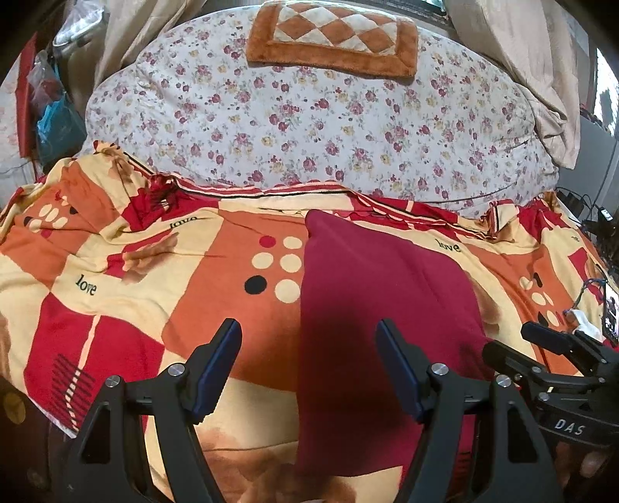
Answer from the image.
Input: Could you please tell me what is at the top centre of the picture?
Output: An orange-brown and white checkered mat
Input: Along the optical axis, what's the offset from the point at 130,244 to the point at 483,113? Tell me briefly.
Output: 96 mm more distance.
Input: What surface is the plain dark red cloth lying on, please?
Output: A colourful patterned blanket
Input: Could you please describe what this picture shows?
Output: Black gripper jaws are in front of a dark red cloth lying on a colourful patterned blanket, with a large floral-covered shape and beige curtains behind.
